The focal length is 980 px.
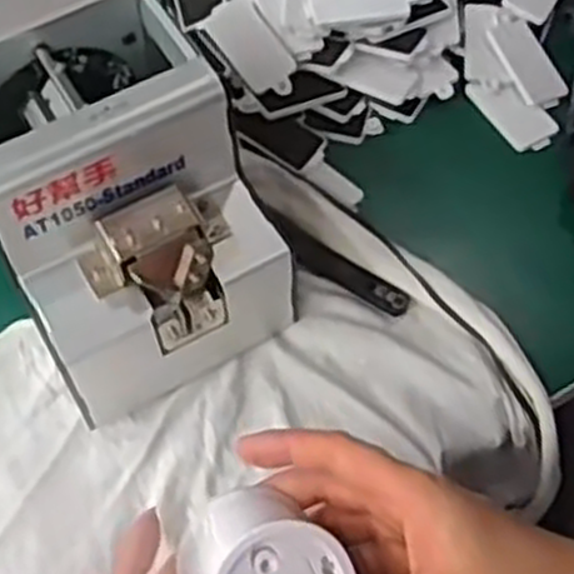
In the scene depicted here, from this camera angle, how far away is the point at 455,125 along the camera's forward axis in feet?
2.029

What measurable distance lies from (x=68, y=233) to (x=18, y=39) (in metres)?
0.099

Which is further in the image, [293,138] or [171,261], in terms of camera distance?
[293,138]

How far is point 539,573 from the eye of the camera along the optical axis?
1.260 feet

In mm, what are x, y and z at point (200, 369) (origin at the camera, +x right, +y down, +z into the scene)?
(-47, 45, 538)

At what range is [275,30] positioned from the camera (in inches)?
23.83

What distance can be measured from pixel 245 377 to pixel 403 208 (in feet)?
0.537

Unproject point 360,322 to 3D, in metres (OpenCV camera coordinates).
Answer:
(0.041, 0.019, 0.540)

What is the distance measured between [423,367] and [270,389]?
83 mm

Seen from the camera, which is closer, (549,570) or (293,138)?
(549,570)

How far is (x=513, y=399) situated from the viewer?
514 millimetres

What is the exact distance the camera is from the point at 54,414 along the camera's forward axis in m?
0.523

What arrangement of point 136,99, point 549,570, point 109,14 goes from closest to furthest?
1. point 549,570
2. point 136,99
3. point 109,14

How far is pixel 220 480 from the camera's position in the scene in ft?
1.652

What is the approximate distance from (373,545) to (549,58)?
34.6cm

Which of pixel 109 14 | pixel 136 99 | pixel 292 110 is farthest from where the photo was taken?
pixel 292 110

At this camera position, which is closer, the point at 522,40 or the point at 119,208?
the point at 119,208

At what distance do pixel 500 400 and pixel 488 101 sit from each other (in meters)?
0.207

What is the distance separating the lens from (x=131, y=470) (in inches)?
19.88

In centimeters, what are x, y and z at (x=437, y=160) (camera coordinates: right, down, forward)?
(9.5, -8.0, 61.6)

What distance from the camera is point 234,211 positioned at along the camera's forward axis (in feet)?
1.623

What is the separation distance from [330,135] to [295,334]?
0.461 ft

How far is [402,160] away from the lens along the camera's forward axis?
2.037 feet
